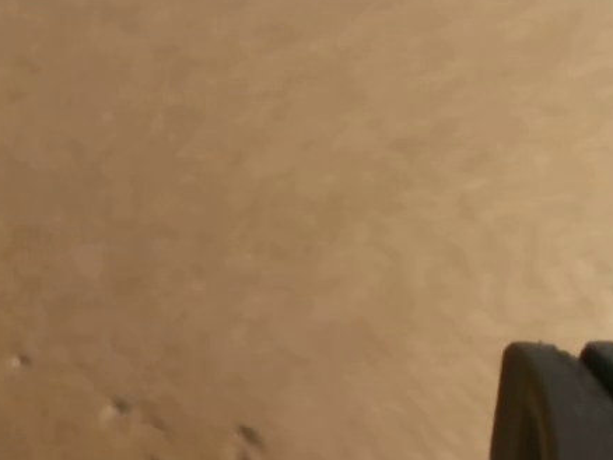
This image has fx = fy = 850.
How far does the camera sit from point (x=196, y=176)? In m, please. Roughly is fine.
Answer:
0.16 m.
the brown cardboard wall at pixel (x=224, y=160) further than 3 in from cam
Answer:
yes
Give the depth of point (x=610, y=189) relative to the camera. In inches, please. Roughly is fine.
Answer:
The depth is 8 in.
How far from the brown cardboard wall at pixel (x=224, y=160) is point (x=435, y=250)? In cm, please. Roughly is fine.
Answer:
About 5 cm.
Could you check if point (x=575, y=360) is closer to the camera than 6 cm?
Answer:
no
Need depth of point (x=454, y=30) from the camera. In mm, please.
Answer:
It's about 217 mm away.
